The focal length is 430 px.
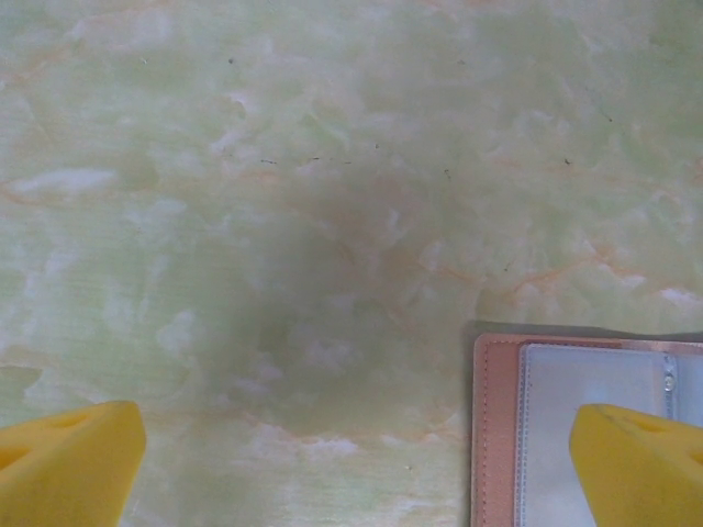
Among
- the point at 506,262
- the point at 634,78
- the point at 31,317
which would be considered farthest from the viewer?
the point at 634,78

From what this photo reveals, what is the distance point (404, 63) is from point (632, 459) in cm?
15.0

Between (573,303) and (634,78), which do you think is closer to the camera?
(573,303)

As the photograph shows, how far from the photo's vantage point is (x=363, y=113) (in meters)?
0.163

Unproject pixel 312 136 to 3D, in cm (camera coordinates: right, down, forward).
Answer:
(-1.4, -4.6, 15.8)

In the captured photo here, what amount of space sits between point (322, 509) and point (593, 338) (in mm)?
118

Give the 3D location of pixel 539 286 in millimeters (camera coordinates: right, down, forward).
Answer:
(73, 9, 166)

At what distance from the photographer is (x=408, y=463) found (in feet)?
0.486

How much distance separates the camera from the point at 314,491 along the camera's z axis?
142 mm

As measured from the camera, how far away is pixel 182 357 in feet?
0.460

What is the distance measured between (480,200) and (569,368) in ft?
0.228

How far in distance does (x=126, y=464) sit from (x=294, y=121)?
0.120 metres

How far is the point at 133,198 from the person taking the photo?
0.474 ft

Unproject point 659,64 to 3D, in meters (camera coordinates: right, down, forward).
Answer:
(0.138, -0.089, 0.191)

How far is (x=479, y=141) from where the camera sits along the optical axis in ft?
0.559

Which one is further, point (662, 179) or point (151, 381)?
point (662, 179)

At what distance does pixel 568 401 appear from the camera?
0.153 m

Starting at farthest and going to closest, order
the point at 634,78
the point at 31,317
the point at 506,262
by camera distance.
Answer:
1. the point at 634,78
2. the point at 506,262
3. the point at 31,317

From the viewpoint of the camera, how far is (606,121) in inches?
7.18

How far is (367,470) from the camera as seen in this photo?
0.478 feet

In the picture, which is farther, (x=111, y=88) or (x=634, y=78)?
(x=634, y=78)

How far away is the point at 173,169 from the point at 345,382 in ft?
0.309

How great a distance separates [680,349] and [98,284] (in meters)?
0.218
